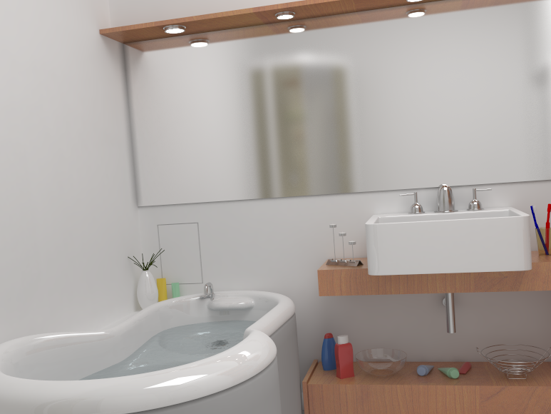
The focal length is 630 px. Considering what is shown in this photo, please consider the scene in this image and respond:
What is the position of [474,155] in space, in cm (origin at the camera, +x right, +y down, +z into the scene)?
(95, -24, 307)

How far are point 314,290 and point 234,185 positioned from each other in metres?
0.69

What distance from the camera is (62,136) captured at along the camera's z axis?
9.09 ft

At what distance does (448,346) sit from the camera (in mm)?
3161

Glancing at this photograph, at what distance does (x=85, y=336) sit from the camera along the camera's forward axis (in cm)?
246

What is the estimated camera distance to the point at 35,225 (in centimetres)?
253

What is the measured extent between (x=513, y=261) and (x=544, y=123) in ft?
2.67

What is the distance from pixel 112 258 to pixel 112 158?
0.51 m

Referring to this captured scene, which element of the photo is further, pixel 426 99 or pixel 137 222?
pixel 137 222

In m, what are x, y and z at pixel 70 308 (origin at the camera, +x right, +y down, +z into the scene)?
(-0.90, 0.45, 2.75)

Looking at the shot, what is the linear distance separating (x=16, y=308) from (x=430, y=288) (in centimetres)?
173

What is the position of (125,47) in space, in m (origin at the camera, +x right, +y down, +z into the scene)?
(-0.82, -0.86, 3.43)

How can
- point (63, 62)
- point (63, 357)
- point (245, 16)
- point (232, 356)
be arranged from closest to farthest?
point (232, 356) → point (63, 357) → point (63, 62) → point (245, 16)

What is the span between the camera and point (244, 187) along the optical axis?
333 cm

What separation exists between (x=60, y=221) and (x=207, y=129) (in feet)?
3.22

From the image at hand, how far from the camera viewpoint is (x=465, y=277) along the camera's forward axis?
2774mm

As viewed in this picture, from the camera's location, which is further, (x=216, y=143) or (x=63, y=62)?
(x=216, y=143)

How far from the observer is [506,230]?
2548 mm

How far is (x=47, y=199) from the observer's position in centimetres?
263

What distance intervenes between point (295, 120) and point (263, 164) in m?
0.28

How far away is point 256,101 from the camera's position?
3.29m

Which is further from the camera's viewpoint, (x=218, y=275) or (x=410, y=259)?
(x=218, y=275)

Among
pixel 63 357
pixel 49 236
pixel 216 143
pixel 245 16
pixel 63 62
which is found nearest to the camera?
pixel 63 357
